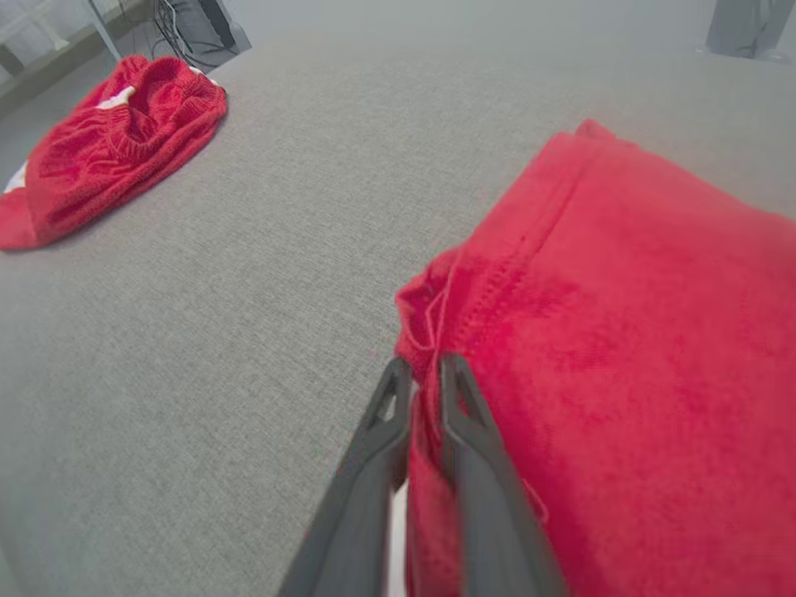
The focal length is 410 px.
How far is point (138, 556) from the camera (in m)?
0.160
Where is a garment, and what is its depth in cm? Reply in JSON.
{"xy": [135, 129], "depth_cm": 29.6}
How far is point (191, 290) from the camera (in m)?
0.223
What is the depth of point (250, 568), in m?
0.143
